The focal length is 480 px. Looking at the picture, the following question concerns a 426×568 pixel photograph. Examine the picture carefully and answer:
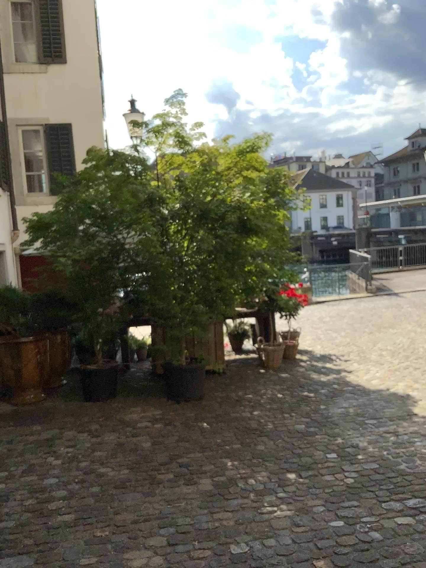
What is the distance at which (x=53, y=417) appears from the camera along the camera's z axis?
15.7 feet

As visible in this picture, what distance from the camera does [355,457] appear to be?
3457 mm

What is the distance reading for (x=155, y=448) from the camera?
3797 millimetres

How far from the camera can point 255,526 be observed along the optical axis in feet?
8.55

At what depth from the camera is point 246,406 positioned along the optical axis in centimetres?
480

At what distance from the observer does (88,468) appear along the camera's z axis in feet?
11.4

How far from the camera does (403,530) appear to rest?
98.7 inches

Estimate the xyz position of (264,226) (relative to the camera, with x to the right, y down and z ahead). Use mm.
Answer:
(523, -584, 4965)

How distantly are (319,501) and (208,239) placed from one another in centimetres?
267

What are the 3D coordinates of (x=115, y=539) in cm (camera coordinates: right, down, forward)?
(-53, 137, 254)

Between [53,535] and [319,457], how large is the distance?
188 cm

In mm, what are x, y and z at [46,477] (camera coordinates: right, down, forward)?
(-1175, 1368, 3344)

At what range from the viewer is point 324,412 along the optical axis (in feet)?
14.7

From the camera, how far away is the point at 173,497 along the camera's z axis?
2979mm
